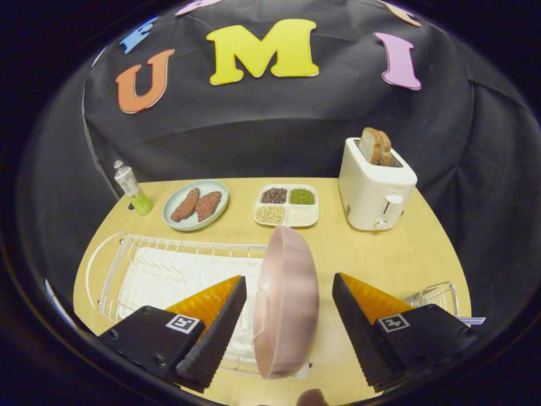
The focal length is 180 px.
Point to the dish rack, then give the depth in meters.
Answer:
[150, 270], 0.332 meters

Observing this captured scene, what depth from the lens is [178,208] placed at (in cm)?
50.6

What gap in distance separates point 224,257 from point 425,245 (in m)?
0.49

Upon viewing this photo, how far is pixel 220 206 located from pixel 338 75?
0.59m

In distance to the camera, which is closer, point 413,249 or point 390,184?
point 390,184

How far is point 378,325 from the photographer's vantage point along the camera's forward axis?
0.178 feet

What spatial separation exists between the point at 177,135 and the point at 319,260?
678 mm

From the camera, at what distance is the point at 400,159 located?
31.6 centimetres

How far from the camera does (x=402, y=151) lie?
1.828 feet

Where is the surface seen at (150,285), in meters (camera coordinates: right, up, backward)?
(-0.280, -0.207, -0.299)

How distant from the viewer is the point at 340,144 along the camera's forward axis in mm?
574

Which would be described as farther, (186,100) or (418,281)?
(186,100)

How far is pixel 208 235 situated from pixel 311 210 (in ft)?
0.90

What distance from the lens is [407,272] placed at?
279 mm

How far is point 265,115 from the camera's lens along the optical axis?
20.98 inches

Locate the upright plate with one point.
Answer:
[285,304]

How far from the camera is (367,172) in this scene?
304 mm

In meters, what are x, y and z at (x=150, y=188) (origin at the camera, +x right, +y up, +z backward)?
(-0.547, 0.080, -0.685)

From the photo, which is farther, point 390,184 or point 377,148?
point 377,148
